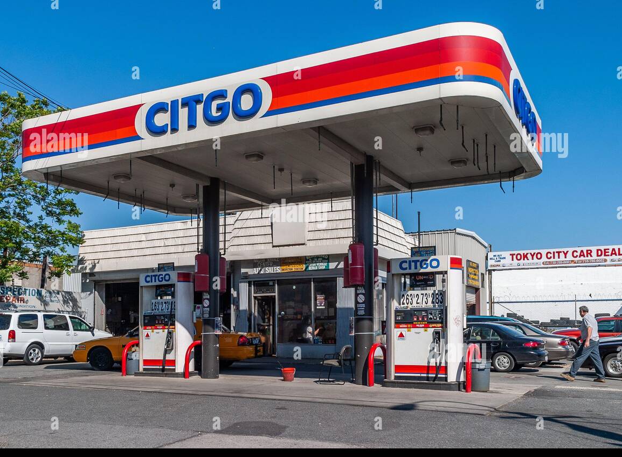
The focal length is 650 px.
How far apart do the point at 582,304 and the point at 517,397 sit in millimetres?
30933

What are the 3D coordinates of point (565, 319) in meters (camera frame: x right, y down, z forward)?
(14.47, 5.18, 37.06)

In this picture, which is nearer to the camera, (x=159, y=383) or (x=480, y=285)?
(x=159, y=383)

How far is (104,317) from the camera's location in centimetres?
2989

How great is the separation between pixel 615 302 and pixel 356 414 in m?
35.0

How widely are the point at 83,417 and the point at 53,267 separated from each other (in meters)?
21.0

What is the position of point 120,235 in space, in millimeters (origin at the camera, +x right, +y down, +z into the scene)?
(-8684, 307, 29315)

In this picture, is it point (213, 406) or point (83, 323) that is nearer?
point (213, 406)

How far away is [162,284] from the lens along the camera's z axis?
16.9 m

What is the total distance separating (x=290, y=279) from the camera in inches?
958

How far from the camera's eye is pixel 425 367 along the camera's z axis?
43.7 feet

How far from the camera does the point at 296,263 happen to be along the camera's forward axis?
24.2 meters

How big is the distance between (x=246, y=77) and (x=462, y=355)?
7072 mm

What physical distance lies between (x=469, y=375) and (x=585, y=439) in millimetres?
4774

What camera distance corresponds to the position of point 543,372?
703 inches

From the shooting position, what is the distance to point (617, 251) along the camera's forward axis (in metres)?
44.1

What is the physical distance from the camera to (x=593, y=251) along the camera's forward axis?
147ft

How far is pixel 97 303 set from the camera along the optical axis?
29757mm

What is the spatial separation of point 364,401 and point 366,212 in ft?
15.5

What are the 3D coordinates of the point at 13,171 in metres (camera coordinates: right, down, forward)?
(-11.70, -2.26, 25.28)
